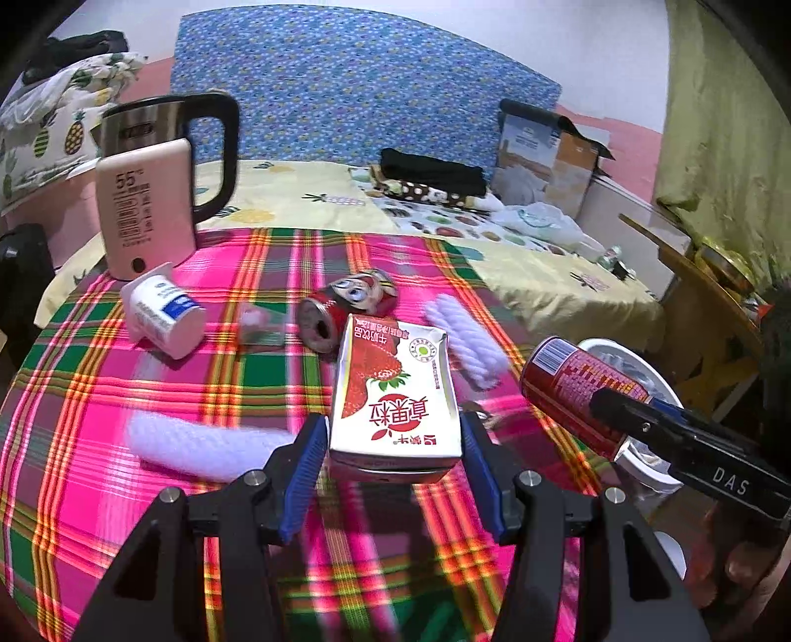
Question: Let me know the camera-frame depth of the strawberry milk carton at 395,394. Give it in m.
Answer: 0.120

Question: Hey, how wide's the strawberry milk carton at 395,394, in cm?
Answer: 5.0

